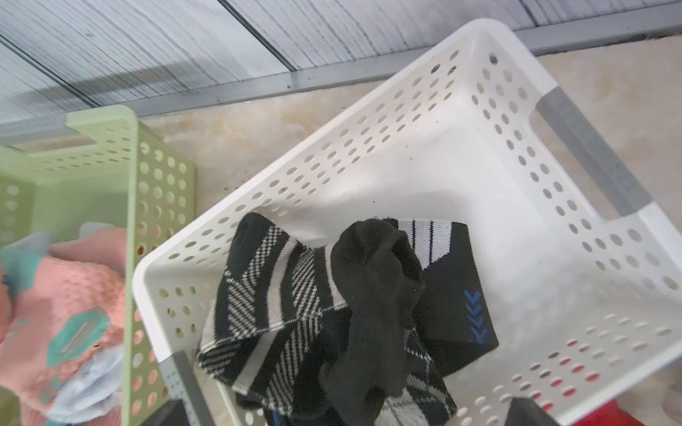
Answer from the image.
**The spot at pixel x=608, y=259: less than 4 inches from camera? (yes/no)**
no

**How far back from the lens is the spot at pixel x=391, y=386? (Unit: inches) Just the number.**
7.1

**Determine the distance from the spot at pixel x=573, y=310 to the spot at pixel x=383, y=127. (Unit: inches) Just the number.**
7.6

**Need depth of the spot at pixel x=352, y=277 from the camera. (Unit: inches) Just the number.**
7.2

**How far apart, point to point, are the spot at pixel x=337, y=281 and the spot at pixel x=352, y=277? (Unit: inches) Just the number.**
0.5

